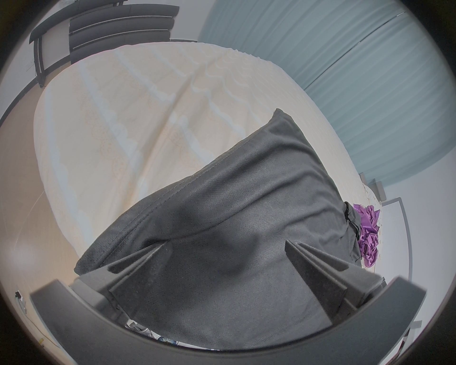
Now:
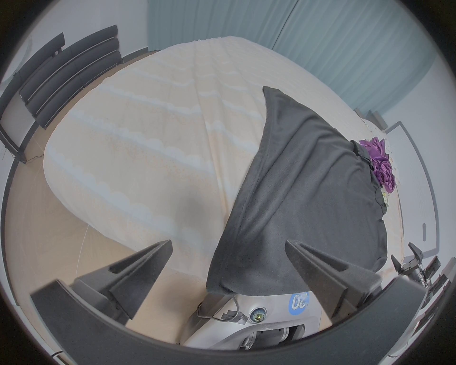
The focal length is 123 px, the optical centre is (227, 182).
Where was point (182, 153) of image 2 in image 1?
[124, 134]
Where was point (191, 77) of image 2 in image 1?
[195, 71]
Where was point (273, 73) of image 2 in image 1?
[290, 105]
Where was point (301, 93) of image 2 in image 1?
[310, 135]
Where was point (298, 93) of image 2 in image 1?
[307, 133]
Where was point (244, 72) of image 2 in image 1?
[258, 91]
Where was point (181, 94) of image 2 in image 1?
[171, 81]
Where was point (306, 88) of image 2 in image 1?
[318, 133]
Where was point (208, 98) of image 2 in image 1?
[196, 94]
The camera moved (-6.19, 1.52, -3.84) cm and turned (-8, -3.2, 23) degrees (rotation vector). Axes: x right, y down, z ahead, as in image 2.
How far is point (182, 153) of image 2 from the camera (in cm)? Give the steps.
Match in image 1: (124, 134)
Lens distortion: too large to triangulate
Estimated depth ≈ 14.1 cm
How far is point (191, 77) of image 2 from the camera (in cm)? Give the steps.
Match in image 1: (195, 71)
Lens distortion: too large to triangulate
Estimated depth ≈ 20.0 cm
